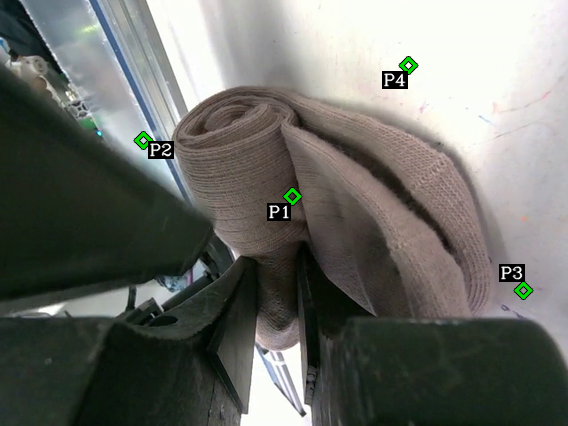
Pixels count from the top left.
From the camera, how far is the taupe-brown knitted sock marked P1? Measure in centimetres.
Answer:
11.8cm
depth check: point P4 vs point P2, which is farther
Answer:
point P2
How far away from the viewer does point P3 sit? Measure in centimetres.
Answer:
7.9cm
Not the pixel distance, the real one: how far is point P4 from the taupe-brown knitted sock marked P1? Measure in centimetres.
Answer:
5.8cm
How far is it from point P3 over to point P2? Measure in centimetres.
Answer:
32.5cm
